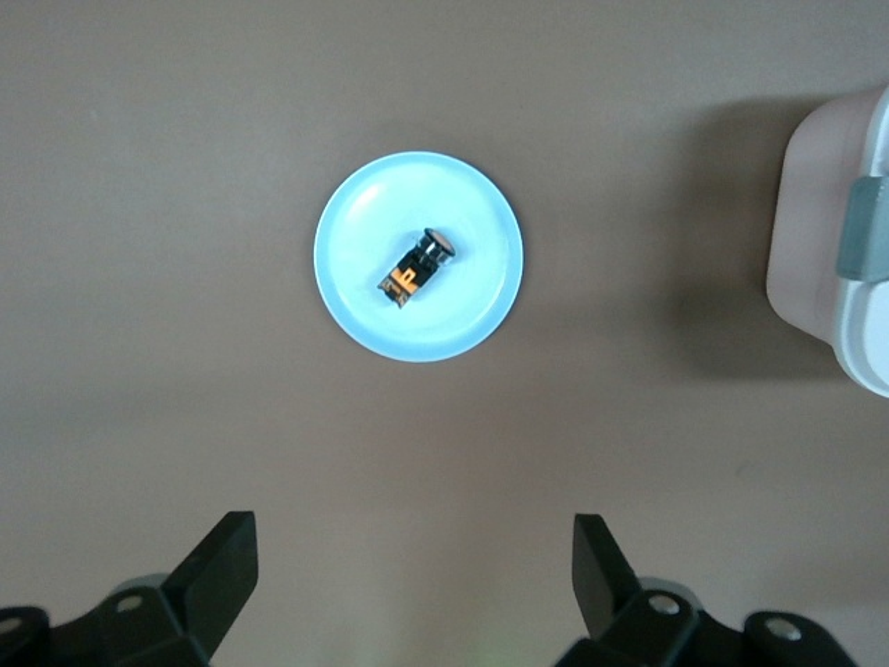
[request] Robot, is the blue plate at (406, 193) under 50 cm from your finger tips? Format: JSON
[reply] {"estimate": true}
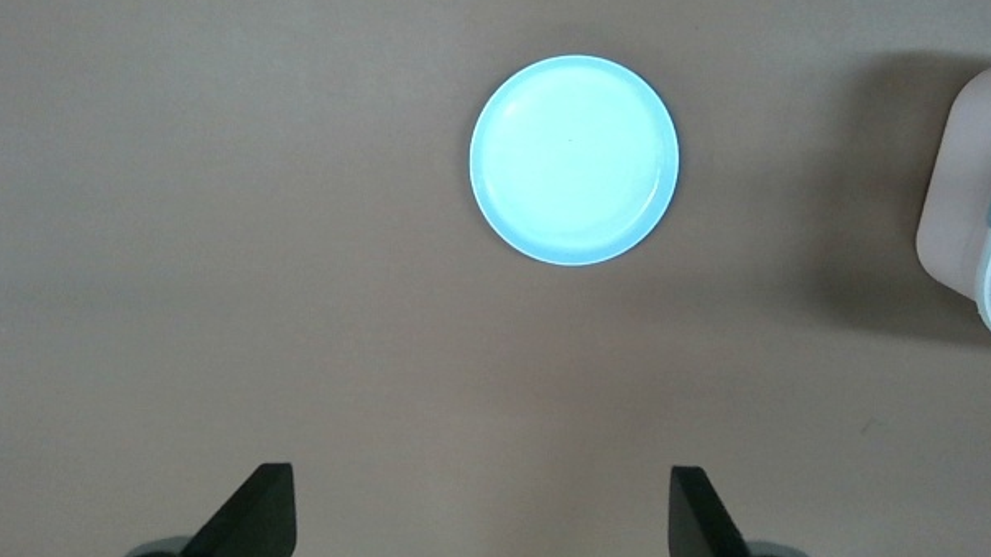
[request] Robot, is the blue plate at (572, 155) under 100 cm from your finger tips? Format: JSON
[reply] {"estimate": true}
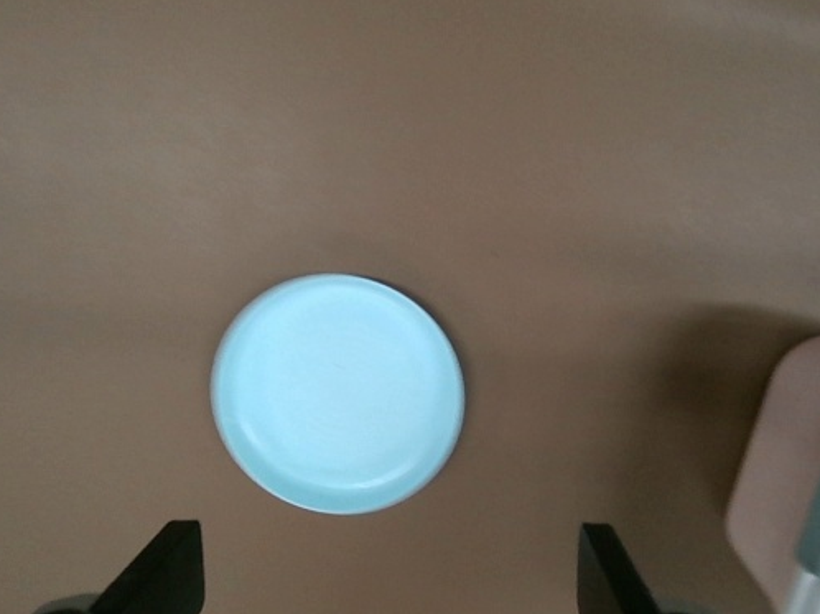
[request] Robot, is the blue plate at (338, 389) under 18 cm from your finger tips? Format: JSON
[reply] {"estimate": false}
